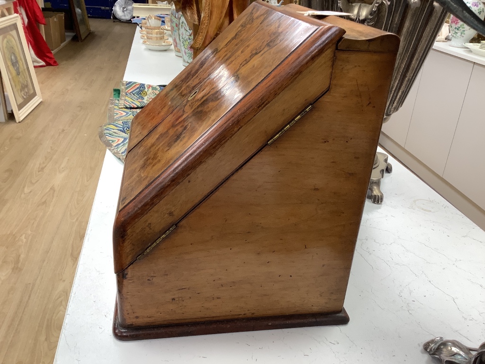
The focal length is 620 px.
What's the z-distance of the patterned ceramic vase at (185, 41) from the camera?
267.3 cm
